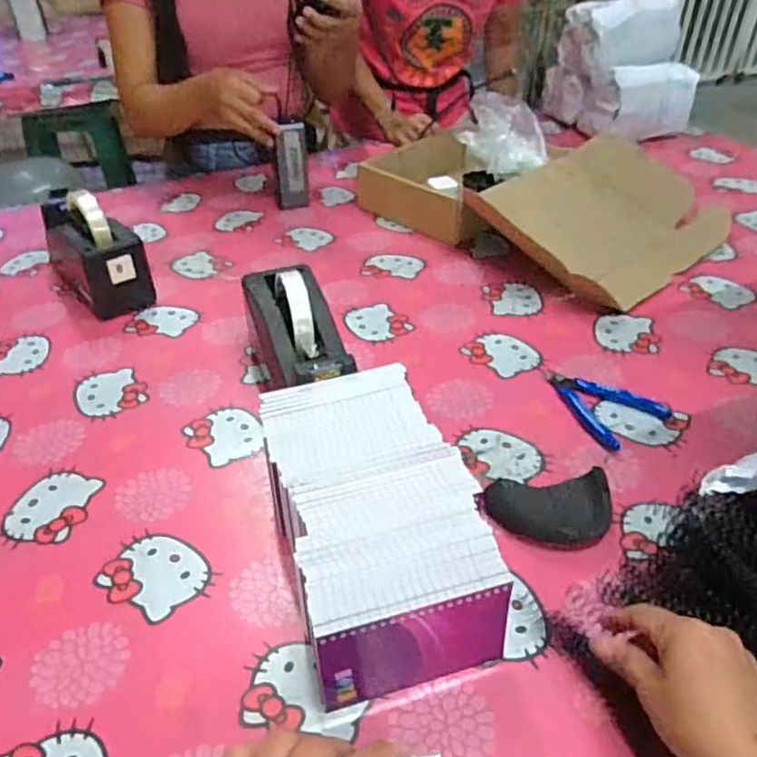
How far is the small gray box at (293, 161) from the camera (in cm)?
99.9
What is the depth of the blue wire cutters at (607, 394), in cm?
65.1
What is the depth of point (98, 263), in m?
0.792
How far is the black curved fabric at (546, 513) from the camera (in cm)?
53.0
